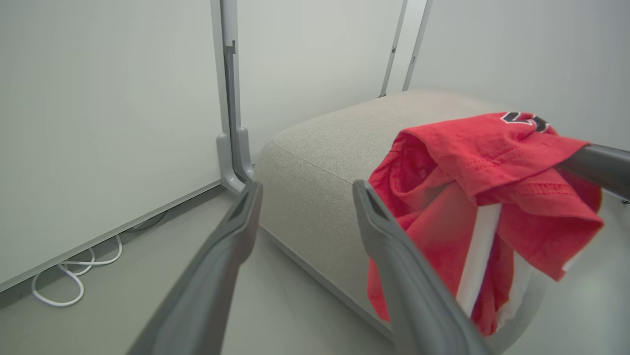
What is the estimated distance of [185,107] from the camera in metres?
0.631

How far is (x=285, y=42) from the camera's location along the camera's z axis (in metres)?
0.802

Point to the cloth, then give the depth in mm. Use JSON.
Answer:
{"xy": [472, 187], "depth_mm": 135}

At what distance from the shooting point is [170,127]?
618 millimetres

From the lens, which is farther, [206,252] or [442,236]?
[442,236]

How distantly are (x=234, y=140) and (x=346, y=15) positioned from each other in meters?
0.693

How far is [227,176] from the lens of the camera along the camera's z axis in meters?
0.827

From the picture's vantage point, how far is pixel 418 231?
0.176m

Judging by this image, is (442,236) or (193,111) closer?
(442,236)

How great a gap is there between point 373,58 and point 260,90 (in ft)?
2.535

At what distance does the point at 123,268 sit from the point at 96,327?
0.147 m

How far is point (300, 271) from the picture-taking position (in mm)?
641

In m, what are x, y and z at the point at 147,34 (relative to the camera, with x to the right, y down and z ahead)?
(-0.362, -0.294, 0.502)

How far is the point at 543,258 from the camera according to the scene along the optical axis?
0.448 ft

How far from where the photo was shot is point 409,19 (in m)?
1.313

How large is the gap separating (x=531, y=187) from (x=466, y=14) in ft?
4.564

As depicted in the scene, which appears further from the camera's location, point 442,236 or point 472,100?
point 472,100

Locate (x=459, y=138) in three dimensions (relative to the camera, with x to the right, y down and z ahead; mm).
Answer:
(93, -21, 153)
